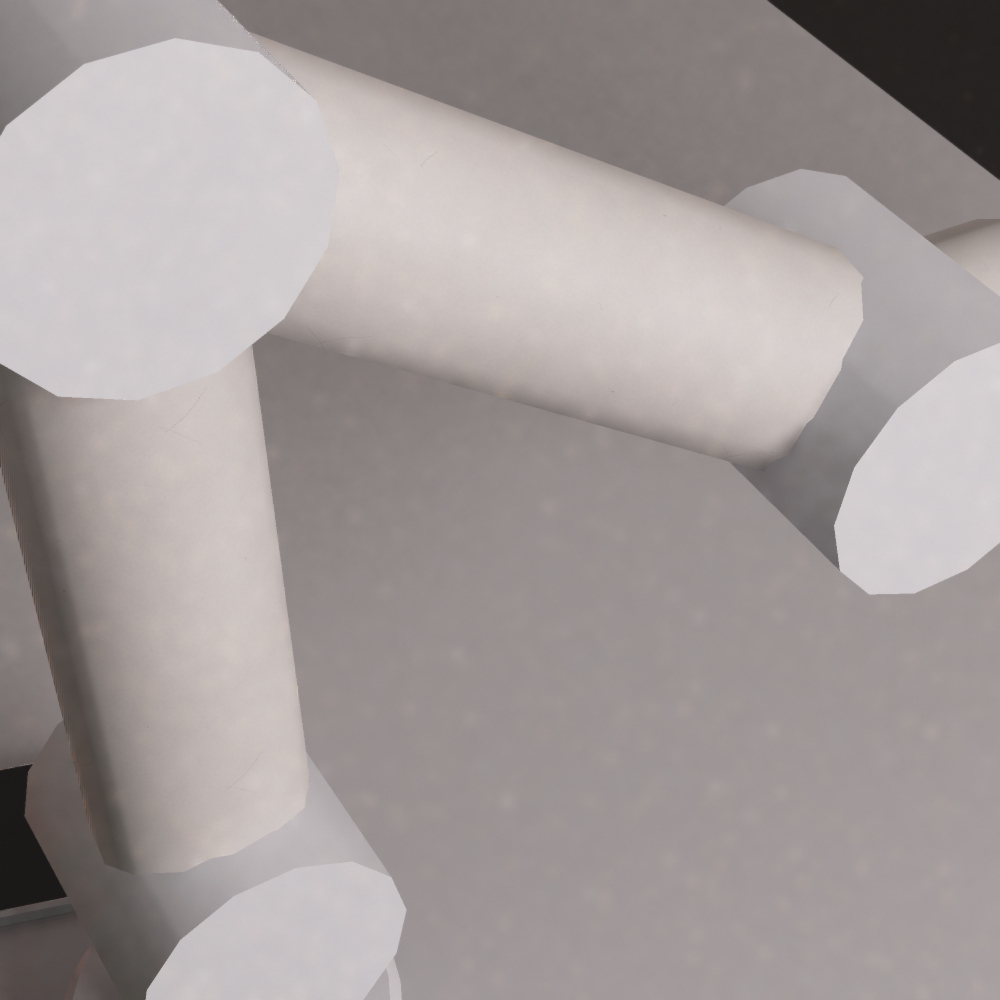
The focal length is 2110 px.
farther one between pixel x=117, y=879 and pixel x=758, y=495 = Pixel x=758, y=495.
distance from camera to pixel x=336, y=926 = 25.2 inches.
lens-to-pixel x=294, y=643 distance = 35.2 inches.
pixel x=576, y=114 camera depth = 47.6 inches.
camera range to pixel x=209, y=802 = 23.6 inches.
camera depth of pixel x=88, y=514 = 20.5 inches.
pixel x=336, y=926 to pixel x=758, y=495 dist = 15.3 inches.
